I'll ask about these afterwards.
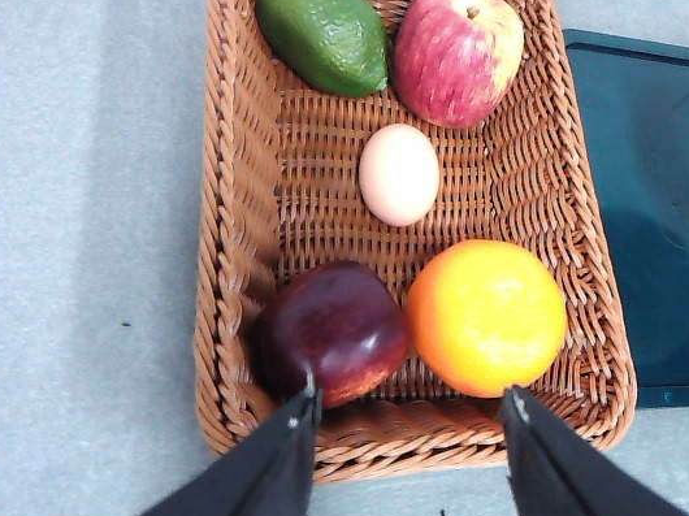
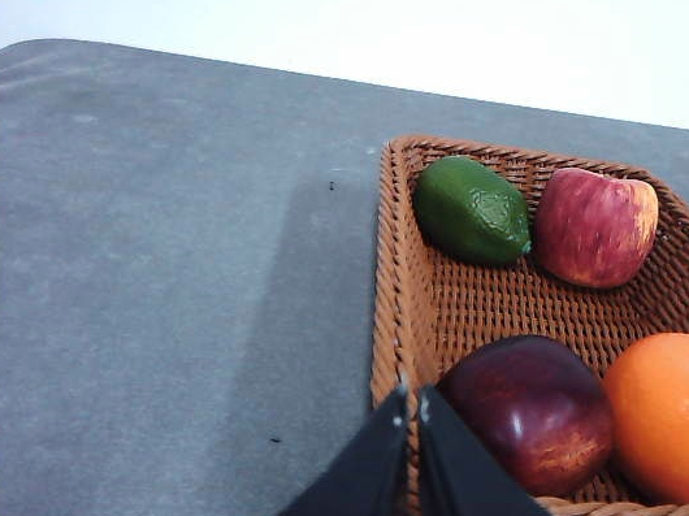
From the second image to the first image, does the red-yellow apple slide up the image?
yes

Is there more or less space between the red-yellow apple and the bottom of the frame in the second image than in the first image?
less

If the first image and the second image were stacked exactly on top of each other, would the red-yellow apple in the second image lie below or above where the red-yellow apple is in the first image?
below

